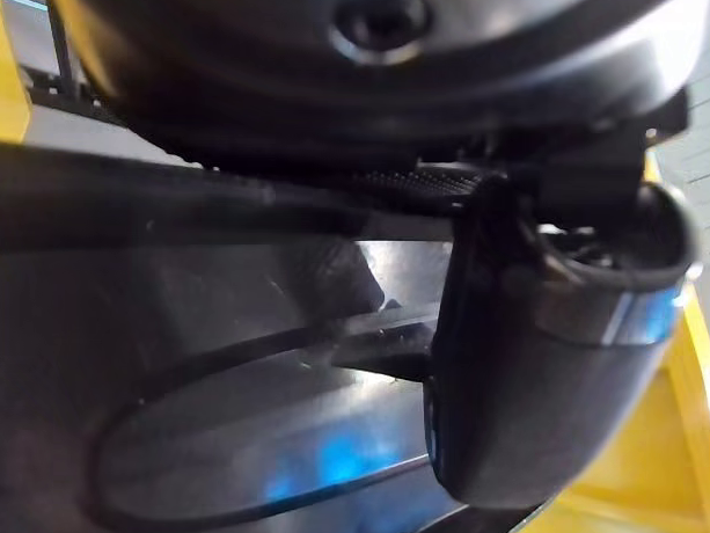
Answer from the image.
**What's the depth to the surface at (198,291)? Reply in plain English.**
It's 80 millimeters away.

**Give the depth of the surface at (474,214) relative to the camera. Reply in plain English.**
That's 54 millimeters.

**Estimate the real-world distance between the surface at (137,101) and the surface at (294,510). Reply in plain English.**
That's roughly 126 millimeters.

**Tell which is farther away: the surface at (216,173) or the surface at (169,395). Reply in plain English.**
the surface at (169,395)

**Please tell me the depth of the surface at (308,107) as seen from the camera. Reply in plain English.**
I'd estimate 53 millimeters.

**How far back from the lens is the surface at (137,101)? Reply in plain English.**
Depth: 54 millimeters.

**How far is the surface at (294,510) from where the picture was taken? Reply in plain English.**
116 millimeters or so.

